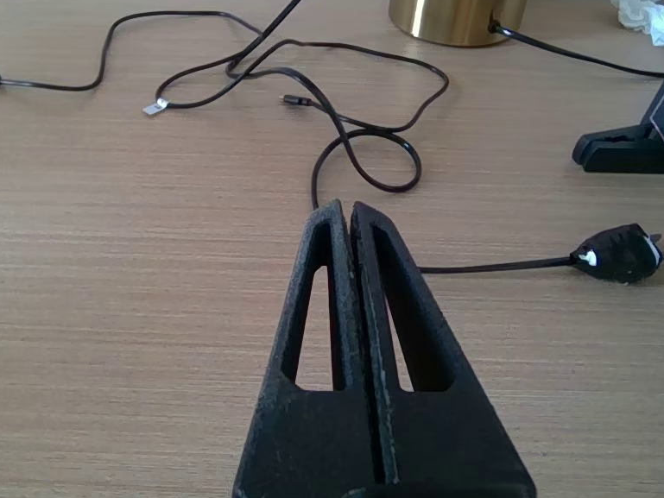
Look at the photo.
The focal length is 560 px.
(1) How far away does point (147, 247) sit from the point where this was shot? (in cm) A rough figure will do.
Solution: Around 32 centimeters.
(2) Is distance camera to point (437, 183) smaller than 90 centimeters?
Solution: Yes.
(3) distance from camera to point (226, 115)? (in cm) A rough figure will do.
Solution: 40 centimeters or so.
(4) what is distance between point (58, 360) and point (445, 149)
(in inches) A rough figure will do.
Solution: Best guess: 11 inches.
